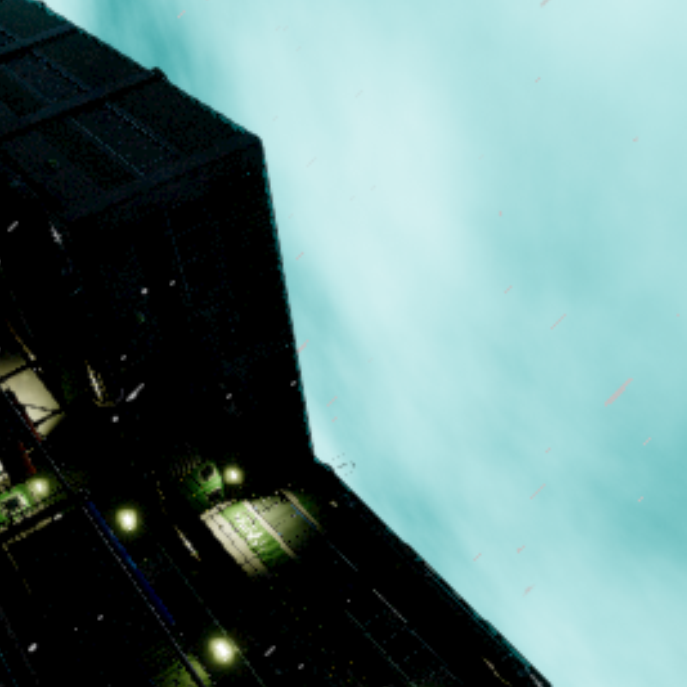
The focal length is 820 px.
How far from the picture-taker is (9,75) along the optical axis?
3792 centimetres

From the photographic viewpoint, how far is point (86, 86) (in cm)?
3618

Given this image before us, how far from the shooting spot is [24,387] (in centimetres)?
2905

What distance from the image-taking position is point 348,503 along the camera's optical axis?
3583 cm

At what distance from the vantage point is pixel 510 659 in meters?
29.2

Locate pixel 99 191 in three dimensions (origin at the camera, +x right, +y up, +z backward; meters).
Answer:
(-8.39, 4.86, -29.14)

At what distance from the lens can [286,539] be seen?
120 ft

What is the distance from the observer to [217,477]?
37.1 m

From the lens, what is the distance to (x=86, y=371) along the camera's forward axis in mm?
28984

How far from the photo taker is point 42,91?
36.6 metres
